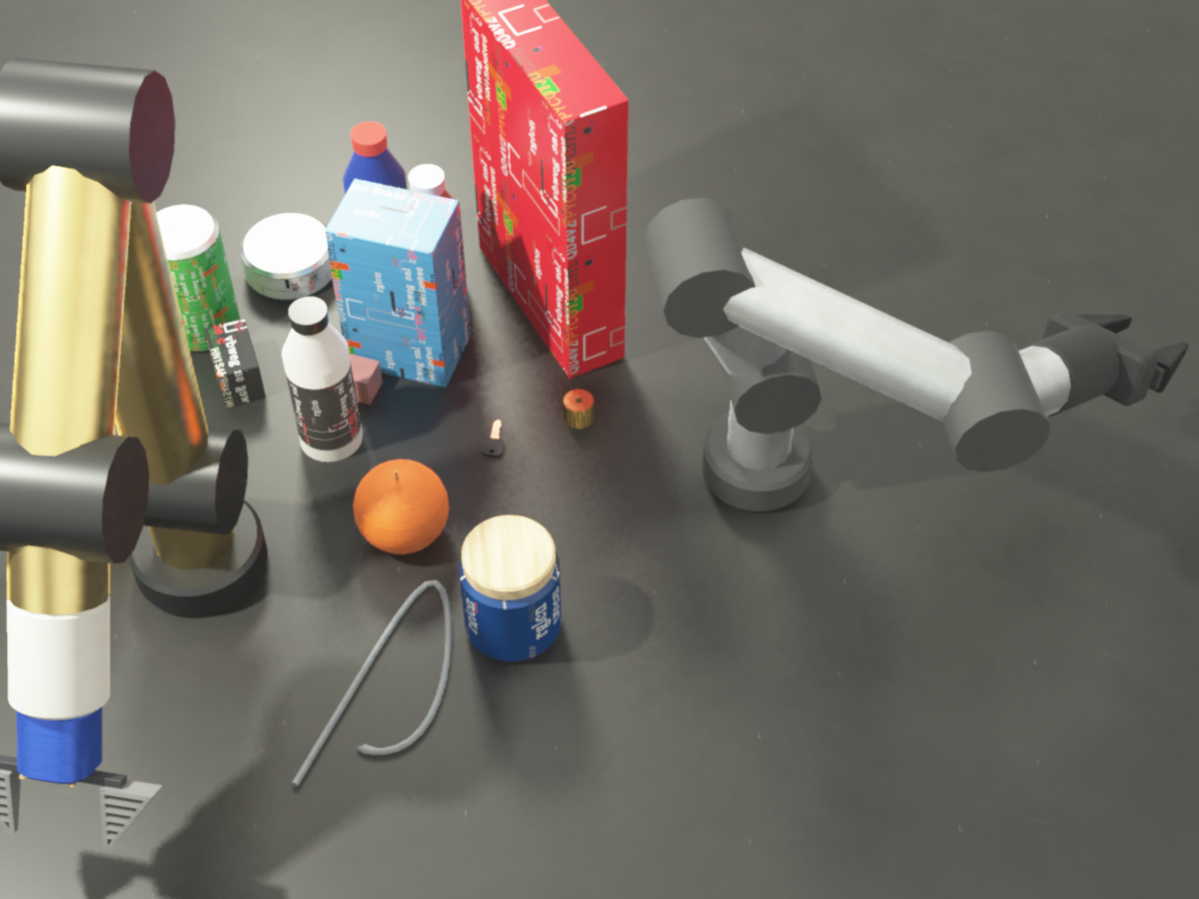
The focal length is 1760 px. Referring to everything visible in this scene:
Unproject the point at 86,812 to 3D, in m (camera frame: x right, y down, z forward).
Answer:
(-0.374, 0.265, 1.287)

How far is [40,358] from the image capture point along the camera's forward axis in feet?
3.524

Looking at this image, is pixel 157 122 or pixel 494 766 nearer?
pixel 157 122

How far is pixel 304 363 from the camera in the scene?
1.404 metres

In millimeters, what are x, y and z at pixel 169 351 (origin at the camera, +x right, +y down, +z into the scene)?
(-296, -68, 1213)

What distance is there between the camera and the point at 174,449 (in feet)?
4.184

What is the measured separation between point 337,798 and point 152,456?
0.283 m

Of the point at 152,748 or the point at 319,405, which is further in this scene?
the point at 319,405

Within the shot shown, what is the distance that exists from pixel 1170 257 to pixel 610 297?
1.792 feet

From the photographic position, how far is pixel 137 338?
1189 mm

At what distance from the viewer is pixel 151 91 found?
1.081 meters

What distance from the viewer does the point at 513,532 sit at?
132.4 centimetres

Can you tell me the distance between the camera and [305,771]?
130.3 centimetres

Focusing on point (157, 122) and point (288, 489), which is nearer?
point (157, 122)

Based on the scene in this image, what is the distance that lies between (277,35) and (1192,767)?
1166 mm

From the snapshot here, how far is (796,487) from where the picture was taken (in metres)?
1.449

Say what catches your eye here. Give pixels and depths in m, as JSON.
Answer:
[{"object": "cube", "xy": [366, 378], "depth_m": 1.517}]

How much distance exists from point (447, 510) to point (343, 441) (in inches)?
4.98
